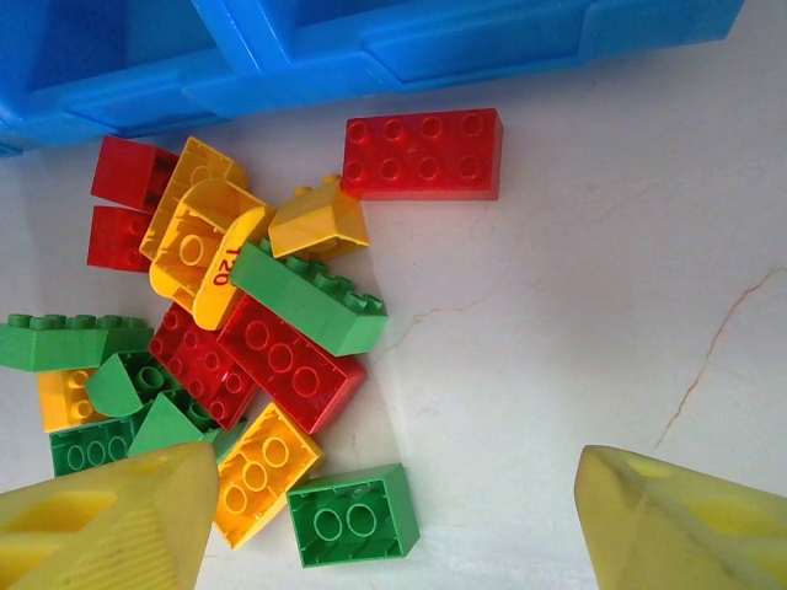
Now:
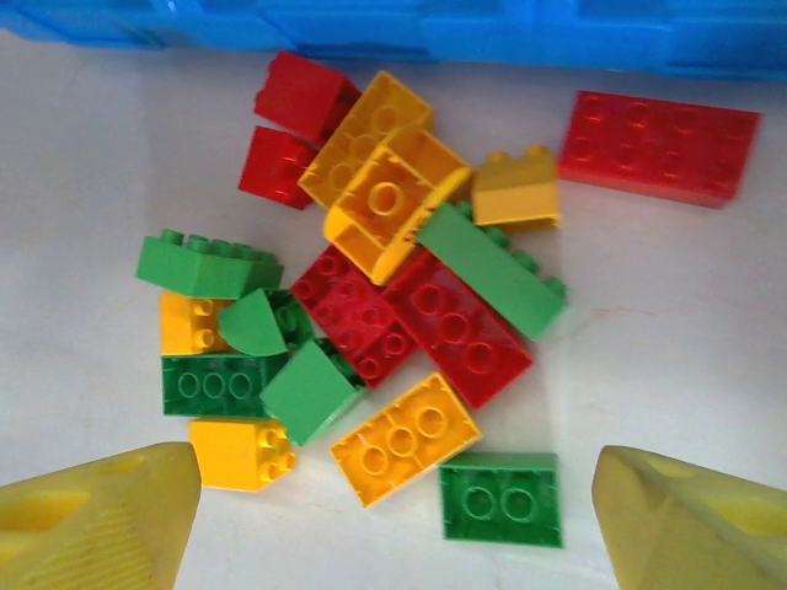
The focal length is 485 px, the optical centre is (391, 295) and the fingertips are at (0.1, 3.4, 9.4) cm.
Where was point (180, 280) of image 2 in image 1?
[22, 357]
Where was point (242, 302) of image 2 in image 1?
[103, 369]
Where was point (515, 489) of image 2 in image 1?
[357, 505]
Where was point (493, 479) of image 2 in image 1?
[339, 499]
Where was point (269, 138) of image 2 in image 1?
[105, 214]
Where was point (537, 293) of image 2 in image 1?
[337, 311]
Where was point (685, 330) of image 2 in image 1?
[492, 319]
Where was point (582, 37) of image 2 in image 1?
[314, 75]
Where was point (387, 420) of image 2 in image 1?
[242, 458]
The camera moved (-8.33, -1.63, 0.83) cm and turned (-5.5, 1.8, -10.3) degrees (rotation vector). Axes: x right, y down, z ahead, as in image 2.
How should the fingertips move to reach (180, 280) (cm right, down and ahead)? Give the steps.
Match in image 1: (22, 357)
Lens distortion: small
Without the rotation = (22, 357) rotated by (5.5, -1.8, 10.3) degrees = (-3, 242)
Parallax in x = -3 − 180 = -183 px
Pixels from centre = -3 − 391 = -394 px
Depth = (focal length × move right − pixels from centre × move ahead) ÷ parallax = (485 × (-8.33) − (-394) × 0.83) ÷ (-183) = (-4040.05 − (-327.02)) ÷ (-183) = -3713.03 ÷ (-183) = 20.3 cm
Right of the camera = (x − centre x) × depth ÷ focal length = (180 − 391) × 20.3 ÷ 485 = -8.8 cm
Down from the camera = (y − centre y) × depth ÷ focal length = (280 − 295) × 20.3 ÷ 485 = -0.6 cm
From the fingertips = (right, down, depth) − fingertips = (-8.8, -0.6, 20.3) − (0.1, 3.4, 9.4) = (-8.9, -4.0, 10.9) cm
Would the fingertips close on that exact spot? no
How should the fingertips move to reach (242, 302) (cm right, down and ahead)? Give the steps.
Match in image 1: (103, 369)
Lens distortion: small
Without the rotation = (103, 369) rotated by (5.5, -1.8, 10.3) degrees = (79, 269)
Parallax in x = 79 − 242 = -163 px
Pixels from centre = 79 − 391 = -312 px
Depth = (focal length × move right − pixels from centre × move ahead) ÷ parallax = (485 × (-8.33) − (-312) × 0.83) ÷ (-163) = (-4040.05 − (-258.96)) ÷ (-163) = -3781.09 ÷ (-163) = 23.2 cm
Right of the camera = (x − centre x) × depth ÷ focal length = (242 − 391) × 23.2 ÷ 485 = -7.1 cm
Down from the camera = (y − centre y) × depth ÷ focal length = (302 − 295) × 23.2 ÷ 485 = 0.3 cm
From the fingertips = (right, down, depth) − fingertips = (-7.1, 0.3, 23.2) − (0.1, 3.4, 9.4) = (-7.2, -3.1, 13.8) cm
Would the fingertips close on that exact spot? no
